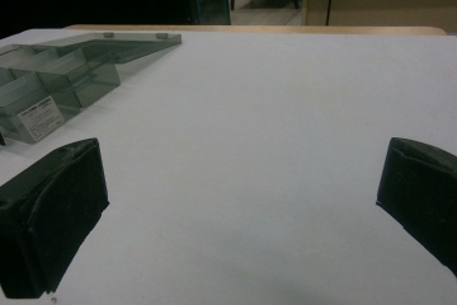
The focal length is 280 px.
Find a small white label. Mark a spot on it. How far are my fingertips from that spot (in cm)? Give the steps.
Where the fingertips would meet: pixel (243, 168), depth ≈ 11.2 cm
Small white label: pixel (41, 117), depth ≈ 25.3 cm
Forward = object depth − fingertip depth = 25.3 − 11.2 = 14.1 cm
Right of the fingertips ≈ -17.5 cm
Down from the fingertips ≈ -3.8 cm
Distance = √(forward² + right² + down²) = √(14.1² + (-17.5)² + (-3.8)²) = 22.8 cm
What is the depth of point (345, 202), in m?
0.159
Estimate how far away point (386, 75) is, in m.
0.257
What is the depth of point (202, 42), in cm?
41.2
